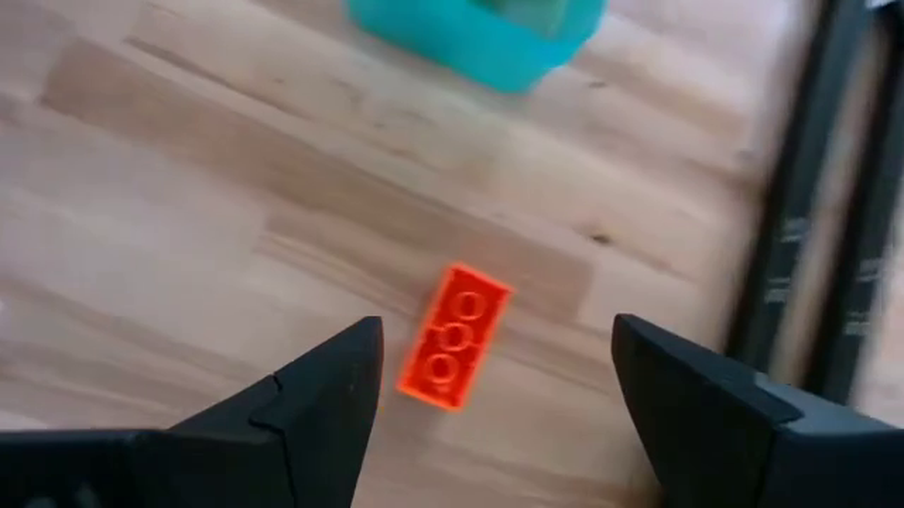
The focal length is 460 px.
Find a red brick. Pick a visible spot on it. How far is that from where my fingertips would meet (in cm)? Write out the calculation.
Where the fingertips would meet: pixel (505, 333), depth ≈ 10.9 cm
Red brick: pixel (452, 339), depth ≈ 21.9 cm
Forward = object depth − fingertip depth = 21.9 − 10.9 = 11.0 cm
Right of the fingertips ≈ -1.5 cm
Down from the fingertips ≈ 2.2 cm
Distance = √(forward² + right² + down²) = √(11.0² + (-1.5)² + 2.2²) = 11.3 cm
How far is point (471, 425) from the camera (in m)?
0.24
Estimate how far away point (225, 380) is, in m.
0.22
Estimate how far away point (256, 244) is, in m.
0.23
